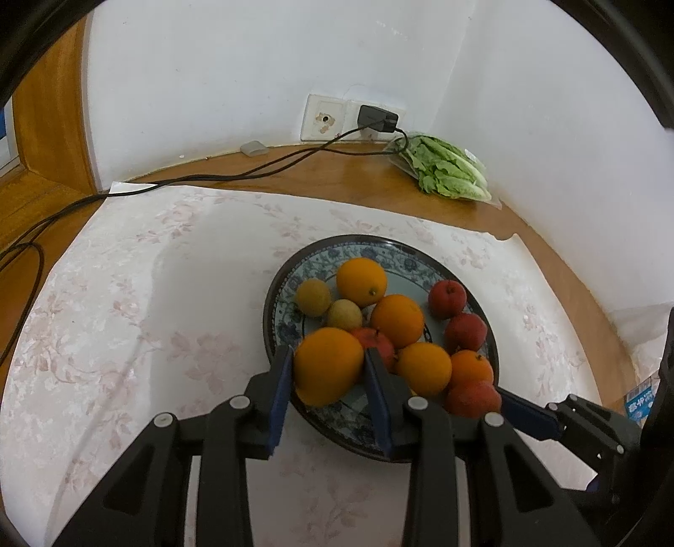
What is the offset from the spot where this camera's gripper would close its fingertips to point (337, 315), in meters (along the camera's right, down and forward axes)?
(0.007, -0.018, 0.021)

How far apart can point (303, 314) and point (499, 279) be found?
0.808 feet

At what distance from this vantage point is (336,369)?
10.5 centimetres

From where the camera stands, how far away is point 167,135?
0.812 feet

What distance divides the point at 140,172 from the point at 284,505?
1.259 ft

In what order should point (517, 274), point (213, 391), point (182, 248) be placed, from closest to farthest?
point (213, 391) → point (182, 248) → point (517, 274)

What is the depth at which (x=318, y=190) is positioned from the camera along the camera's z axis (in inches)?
11.88

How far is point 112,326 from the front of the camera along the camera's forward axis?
12.9cm

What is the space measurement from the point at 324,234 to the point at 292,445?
0.184 meters

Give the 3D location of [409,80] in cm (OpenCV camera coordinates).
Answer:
(18.5, -46.0, 41.2)

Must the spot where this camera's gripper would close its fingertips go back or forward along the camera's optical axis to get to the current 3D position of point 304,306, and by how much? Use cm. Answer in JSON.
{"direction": "forward", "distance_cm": 2.6}

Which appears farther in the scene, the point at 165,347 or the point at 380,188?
the point at 380,188

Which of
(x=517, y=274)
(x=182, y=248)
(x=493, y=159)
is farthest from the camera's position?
(x=493, y=159)

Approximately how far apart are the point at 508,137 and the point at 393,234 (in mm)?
504

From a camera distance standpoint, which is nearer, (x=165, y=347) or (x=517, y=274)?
(x=165, y=347)

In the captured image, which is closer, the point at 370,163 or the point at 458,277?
the point at 458,277

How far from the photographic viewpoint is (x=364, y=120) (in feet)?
1.350

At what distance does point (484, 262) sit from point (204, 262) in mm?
306

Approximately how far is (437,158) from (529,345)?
13.45 inches

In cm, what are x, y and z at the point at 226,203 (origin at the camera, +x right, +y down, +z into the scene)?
(-10.3, -8.7, 24.4)

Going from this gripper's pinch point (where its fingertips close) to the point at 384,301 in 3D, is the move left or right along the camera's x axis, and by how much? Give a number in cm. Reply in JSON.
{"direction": "right", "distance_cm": 3.6}

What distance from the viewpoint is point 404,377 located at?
0.133m

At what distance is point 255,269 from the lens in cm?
19.2

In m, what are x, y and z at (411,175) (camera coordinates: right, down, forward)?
(0.152, -0.200, 0.412)

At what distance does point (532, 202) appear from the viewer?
453 mm

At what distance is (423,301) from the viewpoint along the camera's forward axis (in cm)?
20.2

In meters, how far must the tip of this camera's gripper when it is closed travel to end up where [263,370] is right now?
0.040
